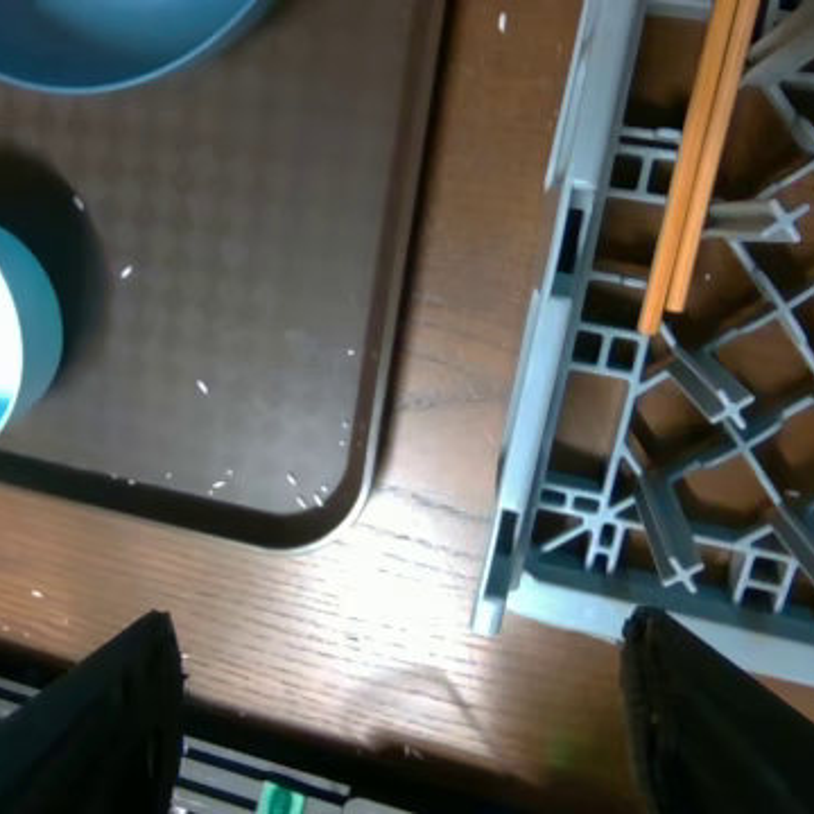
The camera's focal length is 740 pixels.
[request] Suppose the brown tray seen at (220, 179) gets bumped leftward in the photo. Does that move it toward the centre?
[reply] No.
[request] If a conveyor moved the chopstick seen at (693, 240) sideways until it reached the gripper, would it carry the chopstick seen at (693, 240) right or left in the camera image?
[reply] Left.
[request] Which side of the chopstick seen at (693, 240) is its far side from the gripper, left or right, as the camera sees it?
[reply] Right.
